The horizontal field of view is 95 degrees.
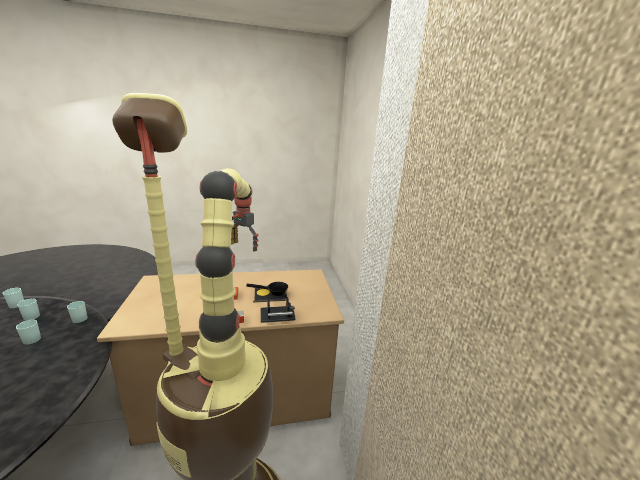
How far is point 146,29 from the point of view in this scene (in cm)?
295.2

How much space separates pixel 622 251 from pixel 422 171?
0.419 m

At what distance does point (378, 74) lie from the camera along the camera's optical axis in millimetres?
2501

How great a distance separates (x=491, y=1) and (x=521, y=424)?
2.165 ft

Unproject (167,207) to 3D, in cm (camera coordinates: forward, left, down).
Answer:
(360.2, 187.1, -39.9)

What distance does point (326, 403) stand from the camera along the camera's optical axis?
189.7cm

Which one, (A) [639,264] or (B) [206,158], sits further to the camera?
(B) [206,158]

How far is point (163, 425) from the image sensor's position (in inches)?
35.97

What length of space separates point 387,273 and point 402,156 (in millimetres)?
370

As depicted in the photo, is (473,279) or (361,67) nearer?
(473,279)

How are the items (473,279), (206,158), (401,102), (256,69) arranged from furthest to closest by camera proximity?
(206,158) → (256,69) → (401,102) → (473,279)

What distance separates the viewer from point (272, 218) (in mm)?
3909

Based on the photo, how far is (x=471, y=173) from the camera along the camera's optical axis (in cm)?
52.6

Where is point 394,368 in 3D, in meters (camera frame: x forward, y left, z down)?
(0.843, -0.214, 0.369)

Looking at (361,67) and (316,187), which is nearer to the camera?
(361,67)

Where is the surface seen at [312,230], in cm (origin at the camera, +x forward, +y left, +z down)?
(408.2, 10.4, -13.2)

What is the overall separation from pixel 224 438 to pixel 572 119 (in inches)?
43.64

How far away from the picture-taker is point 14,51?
2820 mm

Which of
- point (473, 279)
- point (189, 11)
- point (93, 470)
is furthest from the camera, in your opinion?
point (189, 11)

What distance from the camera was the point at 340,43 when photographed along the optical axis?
10.915 feet

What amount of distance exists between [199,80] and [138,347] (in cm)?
287.3

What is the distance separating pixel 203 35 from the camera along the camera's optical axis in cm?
305.8

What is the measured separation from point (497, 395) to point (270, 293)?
1493mm
